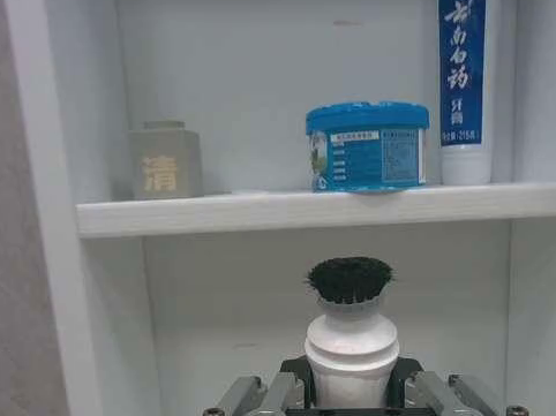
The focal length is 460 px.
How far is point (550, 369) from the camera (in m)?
0.281
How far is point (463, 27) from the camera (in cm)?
27.7
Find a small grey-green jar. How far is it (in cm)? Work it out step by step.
Position in the image: (165, 158)
Edges: (132, 161), (200, 158)
Size in pixels = sqrt((200 - 132)^2 + (161 - 158)^2) = 68 px
Actual size ≈ 3.8 cm
Distance from the camera = focal length * actual size / size in pixels = 460 * 3.8 / 68 = 25.7 cm
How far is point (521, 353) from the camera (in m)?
0.322
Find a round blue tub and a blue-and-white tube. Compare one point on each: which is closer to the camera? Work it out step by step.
Round blue tub: at (369, 148), depth ≈ 22.8 cm
Blue-and-white tube: at (463, 80), depth ≈ 28.2 cm
Comparison: 22.8 < 28.2
Answer: round blue tub
